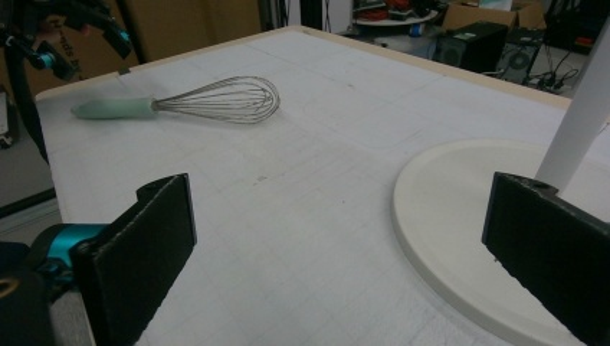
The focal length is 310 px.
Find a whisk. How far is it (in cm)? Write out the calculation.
Pixel: (216, 101)
Edge pixels: (92, 100), (279, 100)
Span in the image = 279 - 92 = 187 px
Actual span ~ 25.1 cm
Depth = focal length * actual span / span in the image = 310 * 25.1 / 187 = 41.6 cm
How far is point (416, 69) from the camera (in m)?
0.49
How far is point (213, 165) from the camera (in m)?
0.32
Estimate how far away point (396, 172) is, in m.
0.30
